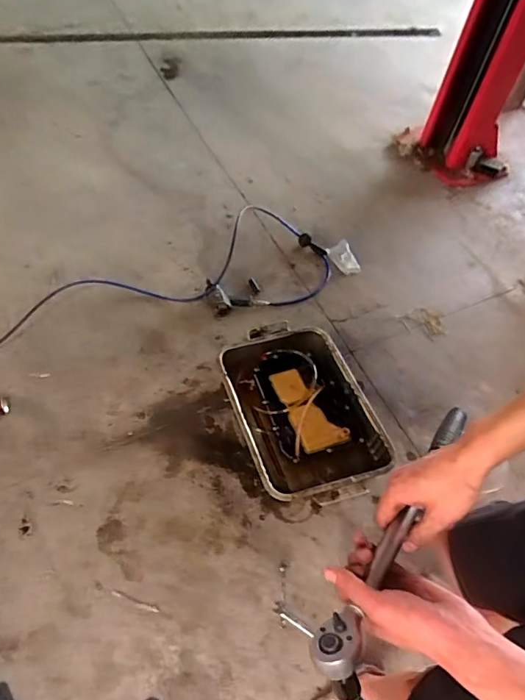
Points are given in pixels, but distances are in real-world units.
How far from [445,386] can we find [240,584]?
1.09 m

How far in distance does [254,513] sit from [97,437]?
64.6 centimetres

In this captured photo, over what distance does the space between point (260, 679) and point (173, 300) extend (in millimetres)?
1537

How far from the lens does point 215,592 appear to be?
1261 mm

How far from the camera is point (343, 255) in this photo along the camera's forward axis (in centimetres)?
241.6

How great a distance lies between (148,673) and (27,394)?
1140 millimetres

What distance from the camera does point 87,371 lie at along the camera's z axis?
1804mm

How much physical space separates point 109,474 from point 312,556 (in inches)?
28.75

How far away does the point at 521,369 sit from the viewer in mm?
1879

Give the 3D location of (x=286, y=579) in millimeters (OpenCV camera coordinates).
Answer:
(65, 701, 1318)

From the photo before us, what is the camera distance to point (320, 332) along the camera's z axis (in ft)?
6.44

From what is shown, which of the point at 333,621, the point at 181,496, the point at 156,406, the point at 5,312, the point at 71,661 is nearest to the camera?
the point at 333,621

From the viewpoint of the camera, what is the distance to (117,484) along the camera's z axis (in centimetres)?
147.7

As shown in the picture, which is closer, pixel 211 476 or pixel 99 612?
pixel 99 612

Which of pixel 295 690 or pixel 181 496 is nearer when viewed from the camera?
pixel 295 690

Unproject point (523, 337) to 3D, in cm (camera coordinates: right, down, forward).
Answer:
(102.6, -2.3, 203.5)

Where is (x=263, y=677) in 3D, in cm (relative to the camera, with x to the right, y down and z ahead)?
(-0.1, 88.5, 113.0)

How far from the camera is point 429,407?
180.3 centimetres

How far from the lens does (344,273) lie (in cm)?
235.6

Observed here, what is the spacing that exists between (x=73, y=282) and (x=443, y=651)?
213.6 centimetres

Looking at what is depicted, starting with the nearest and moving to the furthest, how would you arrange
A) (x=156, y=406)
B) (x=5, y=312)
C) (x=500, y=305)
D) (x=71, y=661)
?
(x=71, y=661) → (x=156, y=406) → (x=5, y=312) → (x=500, y=305)

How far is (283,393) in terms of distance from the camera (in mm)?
1734

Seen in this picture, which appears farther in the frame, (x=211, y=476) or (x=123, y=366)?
(x=123, y=366)
